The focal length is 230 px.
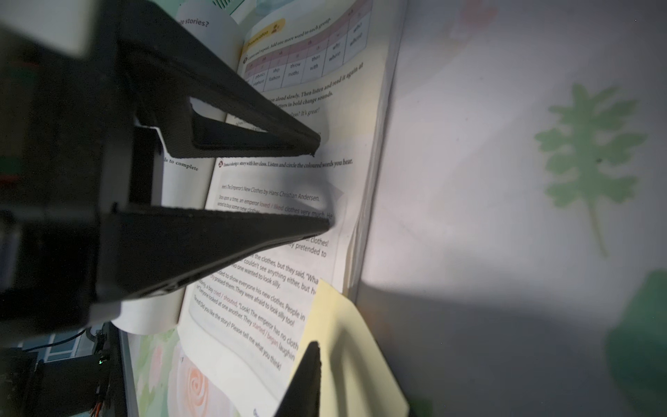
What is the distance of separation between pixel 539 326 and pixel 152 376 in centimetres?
33.5

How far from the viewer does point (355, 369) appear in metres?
0.09

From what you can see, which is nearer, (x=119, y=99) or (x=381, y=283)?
(x=119, y=99)

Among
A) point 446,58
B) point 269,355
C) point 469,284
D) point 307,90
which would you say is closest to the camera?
point 469,284

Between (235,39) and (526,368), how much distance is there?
292 millimetres

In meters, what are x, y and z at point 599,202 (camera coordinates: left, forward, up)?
(-0.074, 0.065, 0.003)

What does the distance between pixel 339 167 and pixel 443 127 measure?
50 mm

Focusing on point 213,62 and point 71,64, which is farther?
point 213,62

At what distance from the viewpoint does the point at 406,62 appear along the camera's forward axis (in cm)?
11.3

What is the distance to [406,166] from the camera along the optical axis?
10.3 centimetres

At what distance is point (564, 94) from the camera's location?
0.07m

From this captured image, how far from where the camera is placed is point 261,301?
0.14 meters

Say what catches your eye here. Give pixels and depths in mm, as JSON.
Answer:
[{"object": "sticky note", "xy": [346, 331], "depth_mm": 99}, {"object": "book", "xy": [289, 187], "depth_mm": 144}]

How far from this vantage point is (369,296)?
0.10 meters

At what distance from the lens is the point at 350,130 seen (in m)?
0.12

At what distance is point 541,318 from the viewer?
68 mm

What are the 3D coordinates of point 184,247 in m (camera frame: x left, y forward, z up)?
(0.046, 0.071, -0.010)
